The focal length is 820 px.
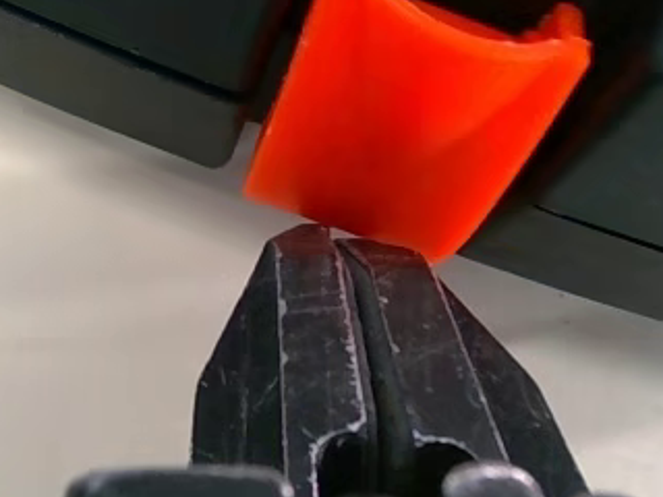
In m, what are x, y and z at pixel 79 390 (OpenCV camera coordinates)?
(-0.035, 0.019, 0.111)

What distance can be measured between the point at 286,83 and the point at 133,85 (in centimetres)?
2.7

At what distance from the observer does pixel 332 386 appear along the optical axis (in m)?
0.07

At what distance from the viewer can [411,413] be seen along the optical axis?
65 millimetres

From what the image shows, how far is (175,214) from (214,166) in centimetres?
1.0

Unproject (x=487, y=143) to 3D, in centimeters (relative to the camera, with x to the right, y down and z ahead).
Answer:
(1.6, -1.1, 8.6)

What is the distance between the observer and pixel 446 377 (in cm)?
7.0

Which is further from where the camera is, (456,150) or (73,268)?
(73,268)

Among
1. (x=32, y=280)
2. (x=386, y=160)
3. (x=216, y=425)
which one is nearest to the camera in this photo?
(x=216, y=425)

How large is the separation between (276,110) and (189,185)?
0.131ft

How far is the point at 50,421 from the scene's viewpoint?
0.356ft

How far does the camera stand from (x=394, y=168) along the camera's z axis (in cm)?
8.8

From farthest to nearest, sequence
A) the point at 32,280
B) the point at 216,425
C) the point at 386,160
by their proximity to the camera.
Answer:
the point at 32,280 → the point at 386,160 → the point at 216,425

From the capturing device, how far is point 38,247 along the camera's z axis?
0.376ft

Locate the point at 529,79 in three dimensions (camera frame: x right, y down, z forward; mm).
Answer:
(19, -16, 79)

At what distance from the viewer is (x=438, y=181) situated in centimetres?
8.7

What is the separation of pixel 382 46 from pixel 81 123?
61 mm

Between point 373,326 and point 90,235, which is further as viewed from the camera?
point 90,235

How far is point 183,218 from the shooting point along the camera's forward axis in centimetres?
12.2

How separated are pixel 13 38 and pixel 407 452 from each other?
6.8 cm

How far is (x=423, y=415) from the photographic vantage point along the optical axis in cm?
6.5

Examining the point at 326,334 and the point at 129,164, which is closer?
the point at 326,334
